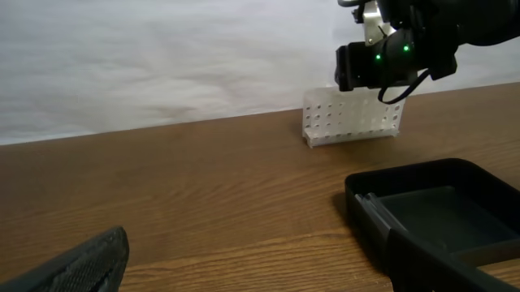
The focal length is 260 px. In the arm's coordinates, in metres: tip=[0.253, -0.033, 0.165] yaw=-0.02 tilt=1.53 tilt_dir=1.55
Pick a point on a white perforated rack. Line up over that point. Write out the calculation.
White perforated rack: at (345, 116)
Going straight down, the gripper lands: below the image
Gap right in the image ≈ 0.147 m
Gap up in the image ≈ 0.380 m
Image right, in the arm's axes = (cos(yaw), sin(yaw)) = (cos(-0.02), sin(-0.02)) = (1.000, -0.020)
Image up, in the arm's axes = (-sin(yaw), cos(yaw)) = (0.020, 1.000)
Move = gap right × image right + gap up × image up = 0.147 × (1.000, -0.020) + 0.380 × (0.020, 1.000) = (0.155, 0.377) m
Target = tip + move = (0.253, -0.033) + (0.155, 0.377) = (0.408, 0.344) m
Length of the move = √(0.155² + 0.377²) = 0.408 m
Lined up to begin with (within 0.02 m)? 0.408 ≥ 0.02, so no
